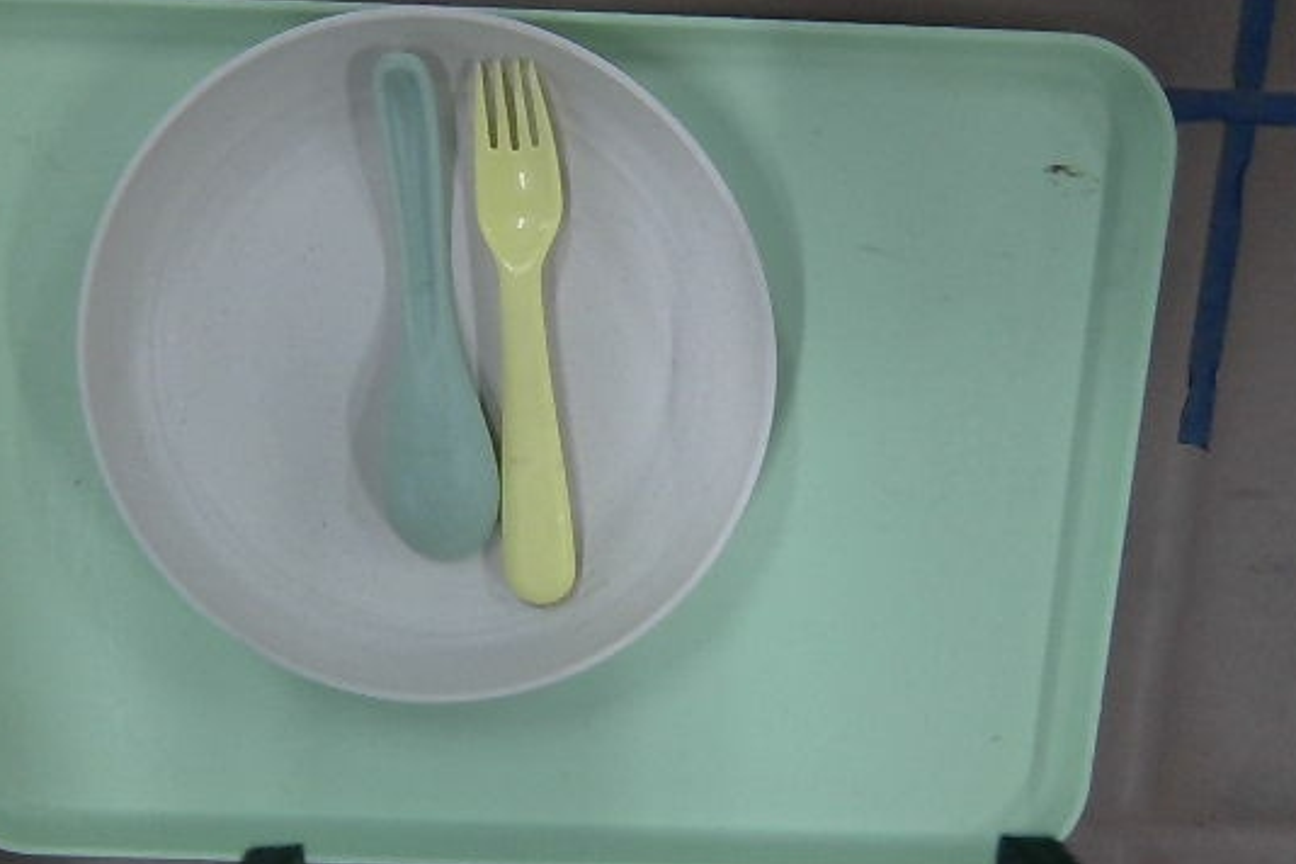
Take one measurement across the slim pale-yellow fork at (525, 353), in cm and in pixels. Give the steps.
True size: about 16.0 cm
Edges: (514, 60), (535, 604)
Size in the image = sqrt((535 - 514)^2 + (604 - 60)^2) = 544 px
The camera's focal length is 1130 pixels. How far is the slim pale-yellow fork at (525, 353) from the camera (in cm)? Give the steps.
Depth = focal length * true size / size in the image = 1130 * 16.0 / 544 = 33.2 cm
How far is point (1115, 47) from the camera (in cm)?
32.4
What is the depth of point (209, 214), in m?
0.328
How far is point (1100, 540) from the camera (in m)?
0.355
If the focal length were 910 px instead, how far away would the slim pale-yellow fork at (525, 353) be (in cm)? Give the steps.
Depth = focal length * true size / size in the image = 910 * 16.0 / 544 = 26.8 cm
